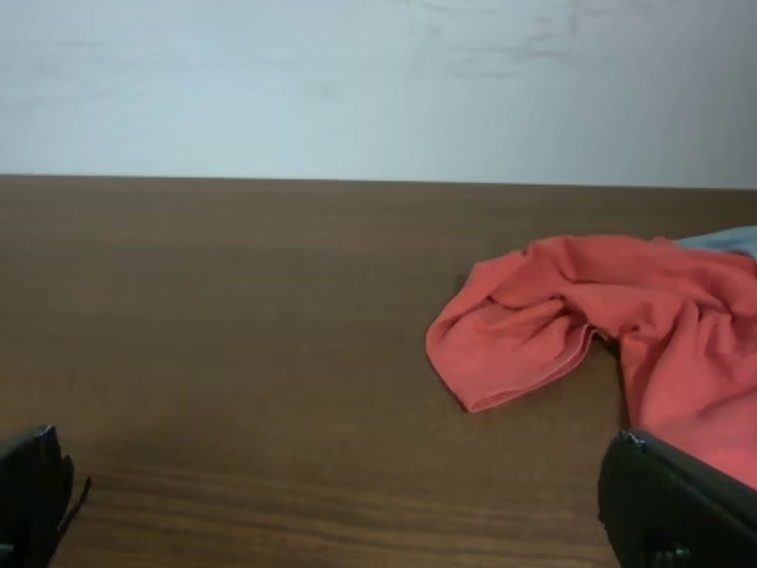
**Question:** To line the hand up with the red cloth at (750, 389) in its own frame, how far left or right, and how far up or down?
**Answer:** Move the gripper 22.4 cm right and 12.9 cm down.

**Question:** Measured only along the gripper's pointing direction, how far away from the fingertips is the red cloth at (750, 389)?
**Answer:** About 18.0 cm, forward only.

